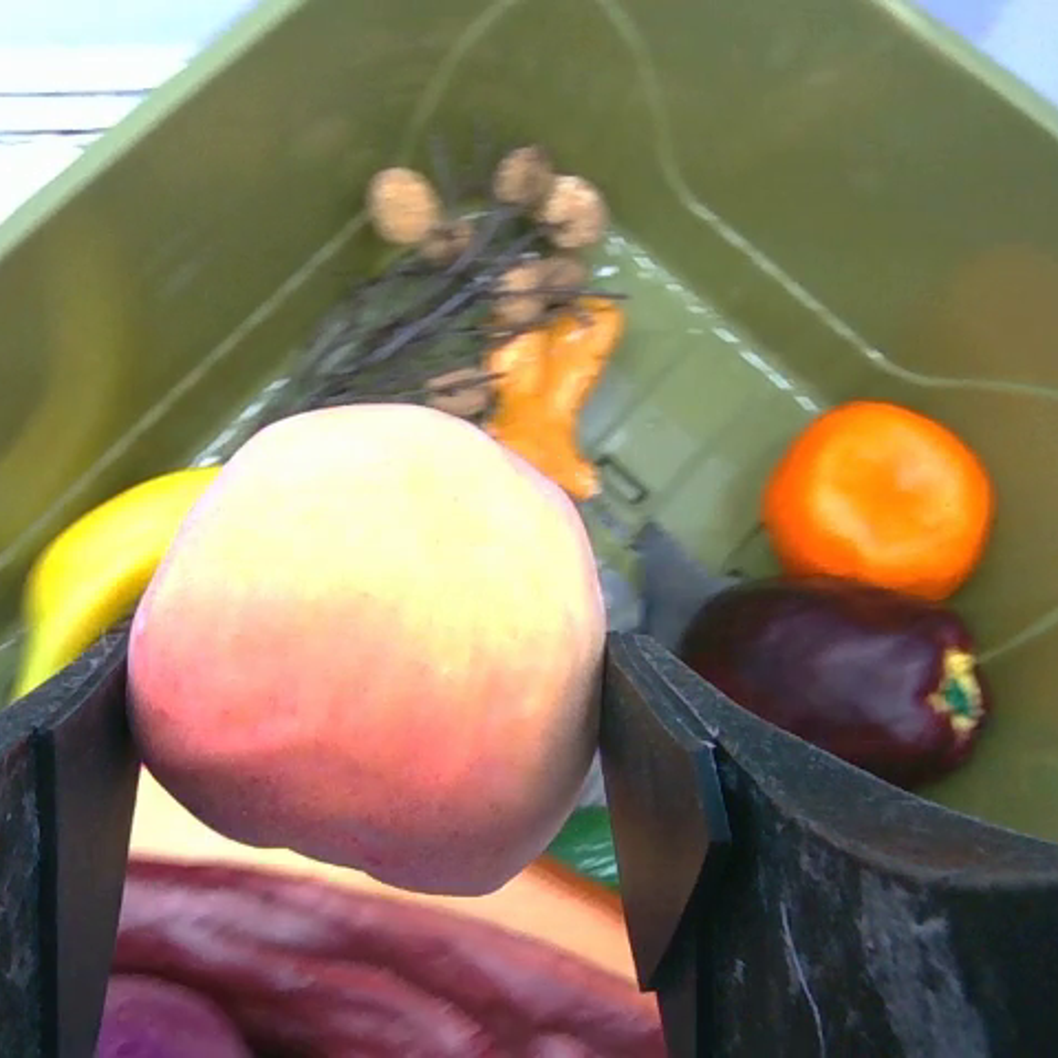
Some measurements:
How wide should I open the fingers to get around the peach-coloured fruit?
~61 mm

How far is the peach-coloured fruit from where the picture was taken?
~116 mm

